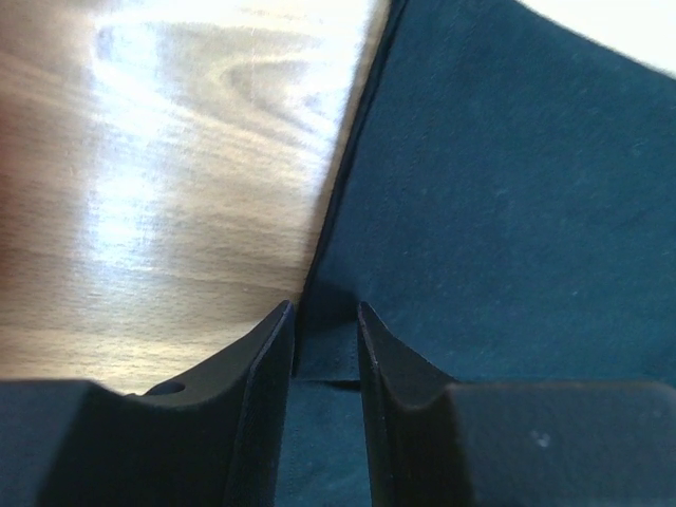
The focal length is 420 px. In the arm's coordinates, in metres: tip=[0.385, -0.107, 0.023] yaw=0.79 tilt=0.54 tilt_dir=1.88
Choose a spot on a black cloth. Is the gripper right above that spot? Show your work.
Black cloth: pixel (501, 219)
Where the gripper would land: (320, 306)
Offset right in the image ≈ 0.071 m
Offset up in the image ≈ 0.027 m
Image right, in the arm's axes = (cos(yaw), sin(yaw)) = (cos(0.79), sin(0.79)) = (0.704, 0.710)
Image up, in the arm's axes = (-sin(yaw), cos(yaw)) = (-0.710, 0.704)
Move = offset right × image right + offset up × image up = 0.071 × (0.704, 0.710) + 0.027 × (-0.710, 0.704) = (0.031, 0.069) m
Goal = tip + move = (0.385, -0.107) + (0.031, 0.069) = (0.416, -0.038) m
Distance to move = √(0.031² + 0.069²) = 0.076 m
Lined up (within 0.02 m)? 0.076 ≥ 0.02, so no
